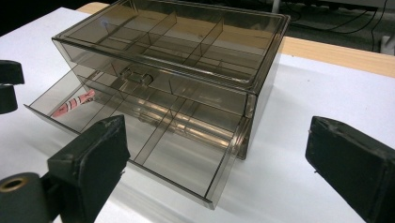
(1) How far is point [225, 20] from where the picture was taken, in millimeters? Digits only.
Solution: 247
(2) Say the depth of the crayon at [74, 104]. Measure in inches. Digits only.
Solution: 9.6
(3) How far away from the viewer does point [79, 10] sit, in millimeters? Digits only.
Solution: 553
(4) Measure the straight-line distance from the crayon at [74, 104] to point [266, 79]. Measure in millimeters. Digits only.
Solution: 218
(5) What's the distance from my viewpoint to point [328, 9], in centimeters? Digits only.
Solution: 166.1
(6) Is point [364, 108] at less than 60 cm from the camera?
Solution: Yes
